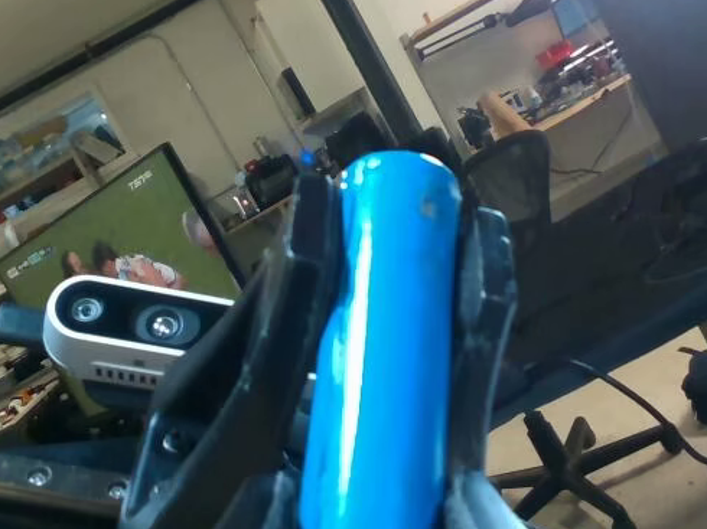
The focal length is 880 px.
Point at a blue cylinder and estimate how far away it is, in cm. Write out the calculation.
Pixel: (380, 358)
Opposite edges: (316, 378), (449, 389)
Span in the image = √((449 − 316)² + (389 − 378)²) = 133 px
Physical span ≈ 1.7 cm
Depth = focal length × physical span / span in the image = 880 × 1.7 / 133 = 11.2 cm
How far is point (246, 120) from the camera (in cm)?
602.3
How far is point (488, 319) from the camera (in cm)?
11.6
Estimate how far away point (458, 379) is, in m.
0.117
